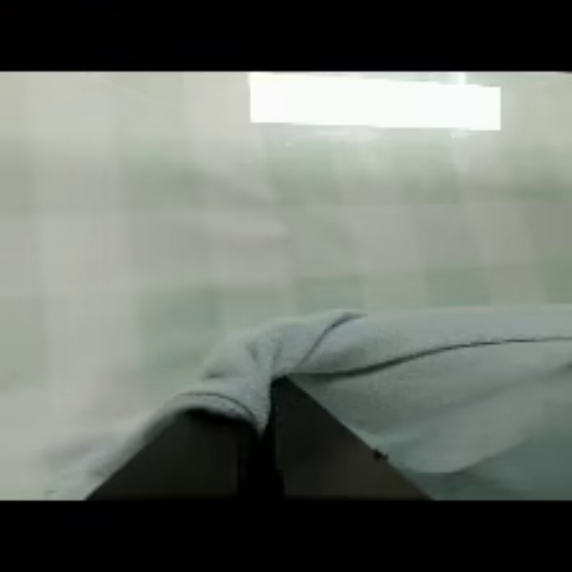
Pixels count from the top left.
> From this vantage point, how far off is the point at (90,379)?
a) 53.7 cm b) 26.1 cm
b
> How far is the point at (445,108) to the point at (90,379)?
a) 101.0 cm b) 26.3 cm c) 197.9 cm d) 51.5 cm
b
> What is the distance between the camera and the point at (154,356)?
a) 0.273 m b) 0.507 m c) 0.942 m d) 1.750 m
a
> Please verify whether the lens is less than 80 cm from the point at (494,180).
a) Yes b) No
a
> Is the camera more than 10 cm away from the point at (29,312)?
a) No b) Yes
b
